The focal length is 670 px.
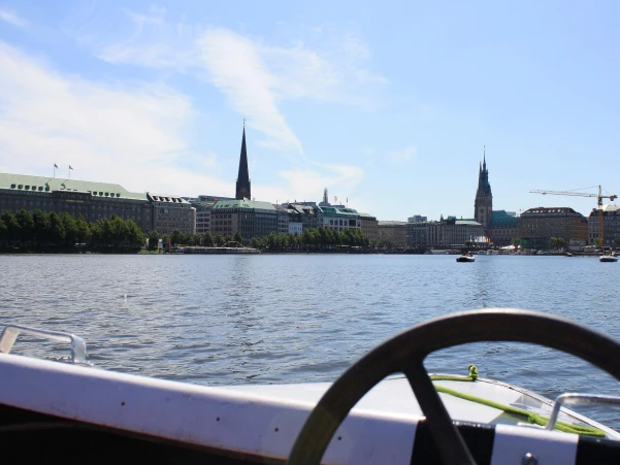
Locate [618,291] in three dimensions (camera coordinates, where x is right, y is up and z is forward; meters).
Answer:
(22.12, -4.22, 47.73)

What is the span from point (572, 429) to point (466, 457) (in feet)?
7.61

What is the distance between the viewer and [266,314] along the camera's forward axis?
28794 millimetres

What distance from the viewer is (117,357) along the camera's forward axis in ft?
57.5

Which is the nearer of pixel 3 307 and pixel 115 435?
pixel 115 435

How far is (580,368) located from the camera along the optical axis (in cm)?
1554

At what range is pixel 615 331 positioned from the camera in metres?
23.8

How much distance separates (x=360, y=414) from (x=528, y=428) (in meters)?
0.60

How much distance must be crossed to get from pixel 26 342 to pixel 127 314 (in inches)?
330

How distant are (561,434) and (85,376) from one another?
1.82 metres

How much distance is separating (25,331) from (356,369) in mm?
2693

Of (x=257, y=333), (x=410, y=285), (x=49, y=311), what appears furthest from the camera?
(x=410, y=285)

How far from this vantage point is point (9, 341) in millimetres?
3730

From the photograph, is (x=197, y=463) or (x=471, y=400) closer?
(x=197, y=463)

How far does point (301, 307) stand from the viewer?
3243 cm

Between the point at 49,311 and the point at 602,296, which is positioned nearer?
the point at 49,311

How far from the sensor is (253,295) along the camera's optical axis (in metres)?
40.5

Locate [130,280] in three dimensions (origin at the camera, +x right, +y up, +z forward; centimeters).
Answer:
(-1434, -388, 5380)

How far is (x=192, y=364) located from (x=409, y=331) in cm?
1550

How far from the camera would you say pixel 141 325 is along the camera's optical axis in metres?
24.1

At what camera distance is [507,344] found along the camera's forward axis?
19.2 meters

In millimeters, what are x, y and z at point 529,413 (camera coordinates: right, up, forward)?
(1492, -1234, 4525)

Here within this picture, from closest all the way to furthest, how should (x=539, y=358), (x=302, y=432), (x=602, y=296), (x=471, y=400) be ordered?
(x=302, y=432) → (x=471, y=400) → (x=539, y=358) → (x=602, y=296)
